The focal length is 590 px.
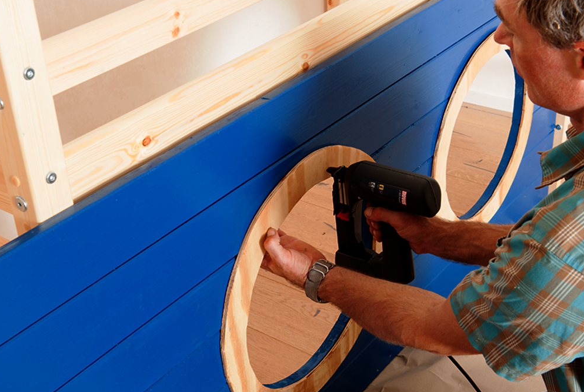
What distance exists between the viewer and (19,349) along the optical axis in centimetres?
83

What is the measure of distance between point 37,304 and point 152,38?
0.47m

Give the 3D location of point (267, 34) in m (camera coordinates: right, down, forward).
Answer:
(-0.11, -0.76, 2.78)

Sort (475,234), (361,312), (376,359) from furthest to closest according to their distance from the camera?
(376,359) > (475,234) > (361,312)

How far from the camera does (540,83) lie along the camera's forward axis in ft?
3.33

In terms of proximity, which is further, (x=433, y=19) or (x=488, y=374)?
(x=488, y=374)

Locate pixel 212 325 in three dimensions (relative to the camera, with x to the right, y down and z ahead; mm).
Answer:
(-161, 263, 1203)

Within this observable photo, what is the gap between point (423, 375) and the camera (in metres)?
2.06

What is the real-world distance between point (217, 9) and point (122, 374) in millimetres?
700

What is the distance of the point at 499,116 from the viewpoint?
379 cm

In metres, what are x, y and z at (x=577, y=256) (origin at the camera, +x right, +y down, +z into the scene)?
(0.43, 0.09, 0.89)

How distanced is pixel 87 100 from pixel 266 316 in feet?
3.53

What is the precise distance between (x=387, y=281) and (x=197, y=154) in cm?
49

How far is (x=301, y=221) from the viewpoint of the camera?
2846 millimetres

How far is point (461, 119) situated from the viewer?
376 centimetres

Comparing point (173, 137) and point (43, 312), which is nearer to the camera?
point (43, 312)

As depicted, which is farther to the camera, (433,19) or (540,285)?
(433,19)

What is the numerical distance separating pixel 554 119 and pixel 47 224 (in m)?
2.23

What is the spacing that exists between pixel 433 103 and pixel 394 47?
0.32 m

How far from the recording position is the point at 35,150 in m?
0.79

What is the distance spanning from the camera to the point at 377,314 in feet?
3.90

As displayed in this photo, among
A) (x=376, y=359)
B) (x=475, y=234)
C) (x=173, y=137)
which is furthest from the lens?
(x=376, y=359)

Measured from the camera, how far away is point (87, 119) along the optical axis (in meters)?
2.21
